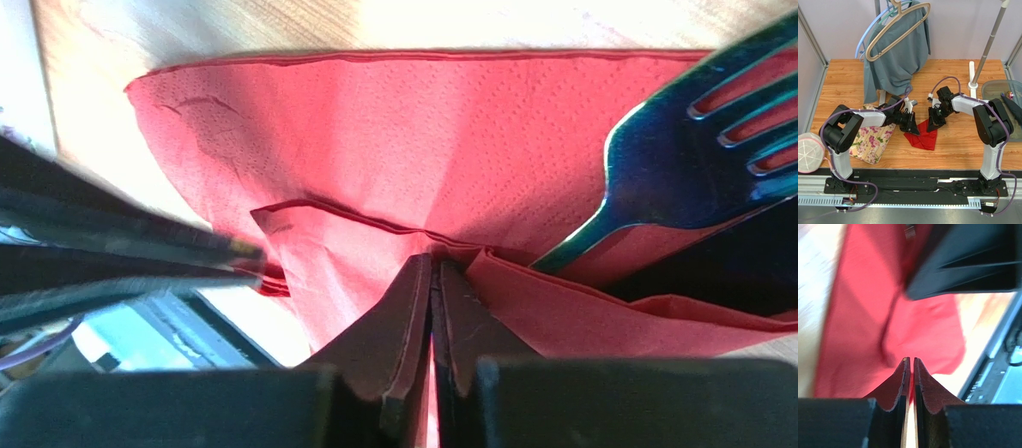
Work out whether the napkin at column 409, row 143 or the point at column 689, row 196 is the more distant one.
I think the napkin at column 409, row 143.

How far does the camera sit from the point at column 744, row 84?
Estimated at 2.8in.

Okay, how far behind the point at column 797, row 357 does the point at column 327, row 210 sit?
Estimated 2.5in.

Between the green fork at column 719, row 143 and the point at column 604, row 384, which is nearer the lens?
Pretty sure it's the point at column 604, row 384.

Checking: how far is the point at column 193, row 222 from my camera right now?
Close to 10.3in.

